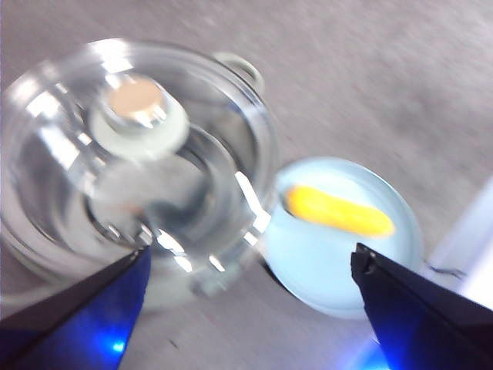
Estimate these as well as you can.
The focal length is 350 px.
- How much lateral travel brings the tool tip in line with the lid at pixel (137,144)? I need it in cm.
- My estimate is 8.5 cm left.
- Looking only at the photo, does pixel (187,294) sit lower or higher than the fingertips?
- Pixel (187,294) is lower in the photo.
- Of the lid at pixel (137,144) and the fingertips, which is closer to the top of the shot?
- The lid at pixel (137,144) is nearer the top of the shot than the fingertips.
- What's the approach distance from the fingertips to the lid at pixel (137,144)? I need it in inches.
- 5.5 in.
